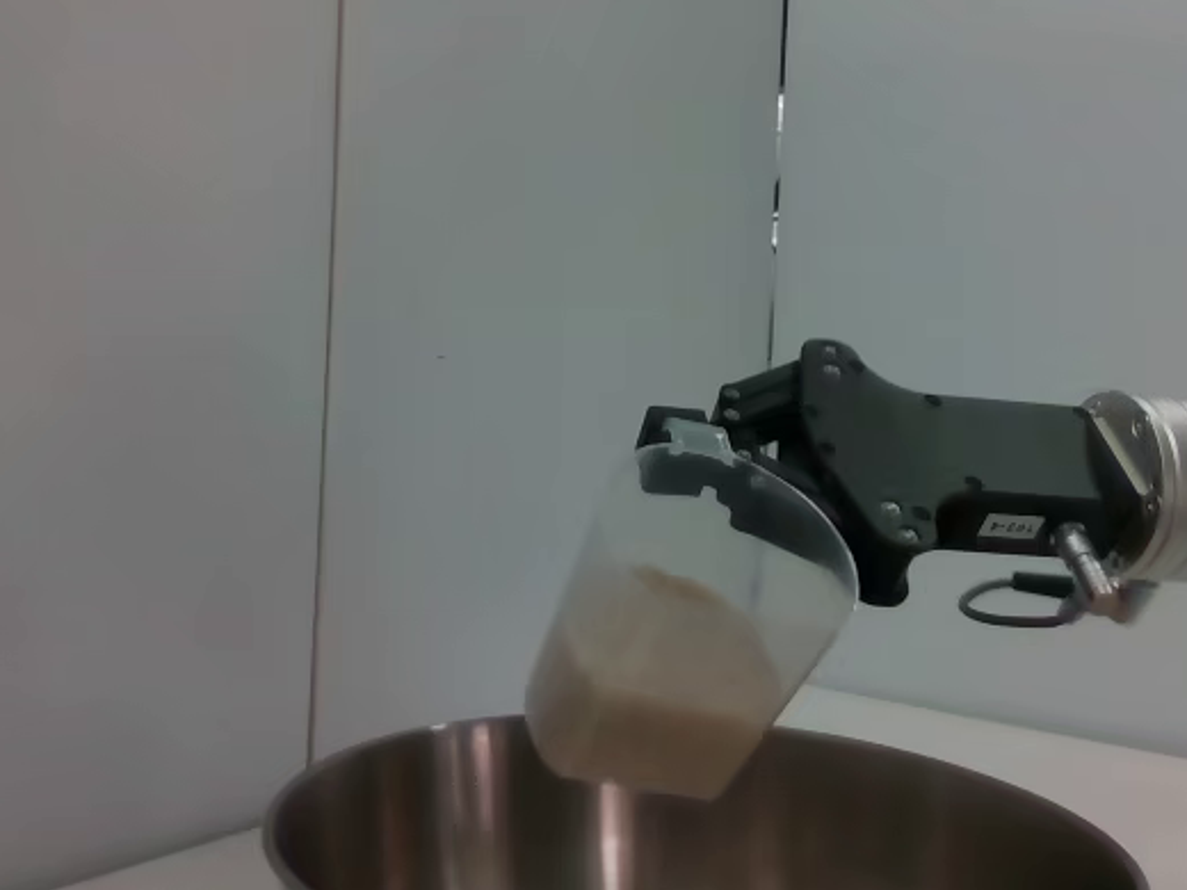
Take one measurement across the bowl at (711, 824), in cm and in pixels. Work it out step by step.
Real size ≈ 21.9 cm
Edges: (270, 810), (1064, 810)
Size in pixels = 1064 − 270 = 794 px
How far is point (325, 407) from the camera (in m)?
0.67
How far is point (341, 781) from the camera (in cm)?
40.5
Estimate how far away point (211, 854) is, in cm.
60.9
